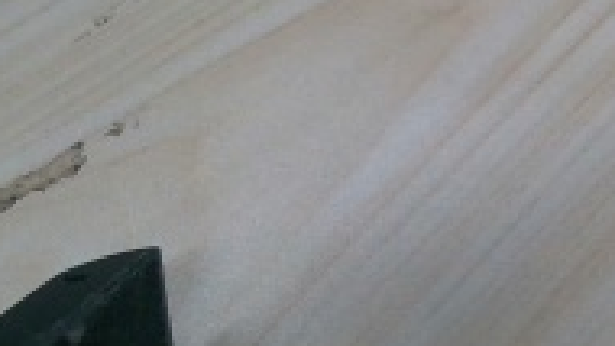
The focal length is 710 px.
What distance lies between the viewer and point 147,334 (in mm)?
82

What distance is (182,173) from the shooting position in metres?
0.12

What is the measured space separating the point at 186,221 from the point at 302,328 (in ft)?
0.09

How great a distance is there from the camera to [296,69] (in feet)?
0.42

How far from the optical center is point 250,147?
12.1cm

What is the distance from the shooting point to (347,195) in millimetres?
114

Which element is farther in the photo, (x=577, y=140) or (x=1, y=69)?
(x=1, y=69)

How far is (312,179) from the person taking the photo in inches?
4.58

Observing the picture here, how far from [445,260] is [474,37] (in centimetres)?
4.4

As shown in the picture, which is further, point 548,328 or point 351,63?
point 351,63

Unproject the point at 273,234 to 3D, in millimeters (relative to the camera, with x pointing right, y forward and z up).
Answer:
(-5, 112, -10)

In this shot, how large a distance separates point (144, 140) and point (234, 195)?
2.0cm

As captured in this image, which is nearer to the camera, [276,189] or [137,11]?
[276,189]

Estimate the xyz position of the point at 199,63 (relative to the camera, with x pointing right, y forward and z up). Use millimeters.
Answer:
(-18, 132, 19)

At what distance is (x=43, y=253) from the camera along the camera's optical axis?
0.12 metres

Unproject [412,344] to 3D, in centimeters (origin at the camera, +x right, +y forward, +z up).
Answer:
(1.5, 9.9, -2.5)

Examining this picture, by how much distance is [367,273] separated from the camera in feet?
0.35

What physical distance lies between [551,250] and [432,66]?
0.132 feet

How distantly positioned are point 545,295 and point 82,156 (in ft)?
0.26

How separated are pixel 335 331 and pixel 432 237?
0.02m

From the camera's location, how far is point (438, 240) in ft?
0.35
